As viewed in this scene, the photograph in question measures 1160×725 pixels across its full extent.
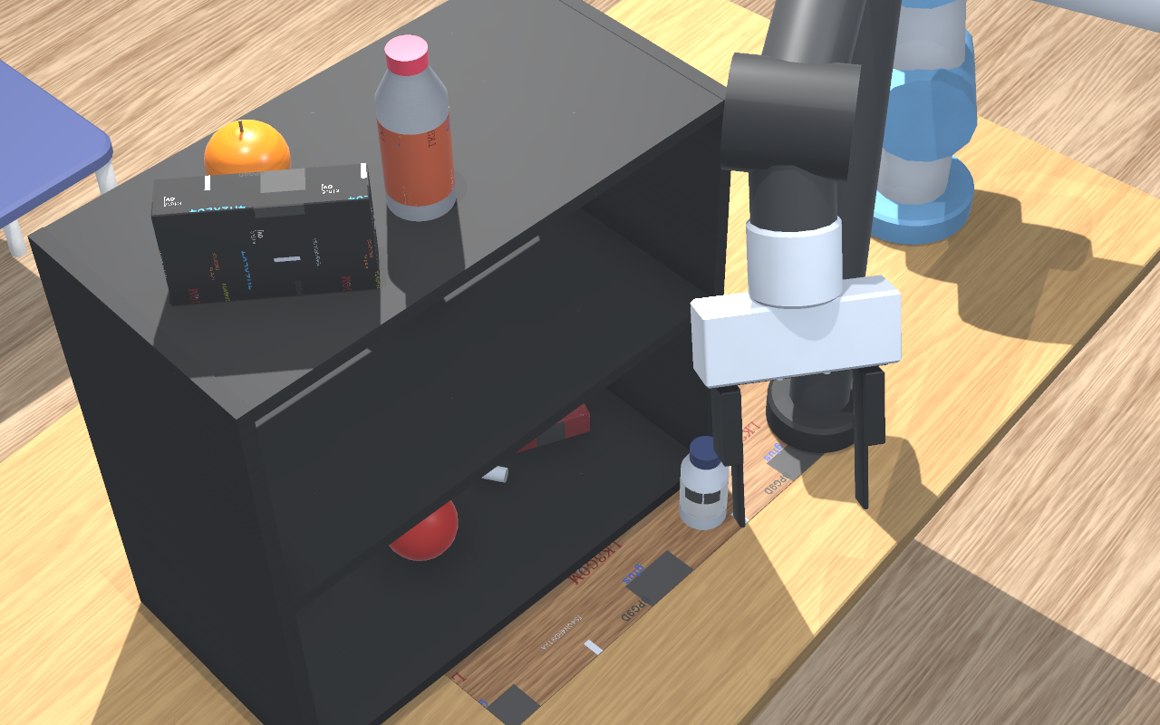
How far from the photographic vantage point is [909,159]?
196.2 centimetres

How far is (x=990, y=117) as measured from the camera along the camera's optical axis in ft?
11.71

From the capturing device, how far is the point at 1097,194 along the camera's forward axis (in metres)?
2.09

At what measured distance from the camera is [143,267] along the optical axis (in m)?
1.37

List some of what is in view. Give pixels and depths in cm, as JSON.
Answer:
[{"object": "bottle", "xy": [703, 486], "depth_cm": 172.3}]

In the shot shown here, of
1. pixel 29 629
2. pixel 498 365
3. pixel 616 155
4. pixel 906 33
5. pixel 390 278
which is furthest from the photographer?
pixel 906 33

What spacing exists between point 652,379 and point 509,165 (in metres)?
0.42

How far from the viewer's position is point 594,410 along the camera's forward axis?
1.86 meters

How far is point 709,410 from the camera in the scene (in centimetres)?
175.8

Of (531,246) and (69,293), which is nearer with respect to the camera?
(69,293)

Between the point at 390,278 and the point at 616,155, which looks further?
the point at 616,155

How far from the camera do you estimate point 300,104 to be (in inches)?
58.76

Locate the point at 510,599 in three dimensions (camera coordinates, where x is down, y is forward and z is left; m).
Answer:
(0.215, 1.702, 0.063)

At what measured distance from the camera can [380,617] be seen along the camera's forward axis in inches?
66.53

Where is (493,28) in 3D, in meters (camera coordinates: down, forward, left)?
(-0.277, 1.558, 0.072)

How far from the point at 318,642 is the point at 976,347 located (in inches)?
29.09

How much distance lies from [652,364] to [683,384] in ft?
0.14

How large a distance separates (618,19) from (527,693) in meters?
0.99
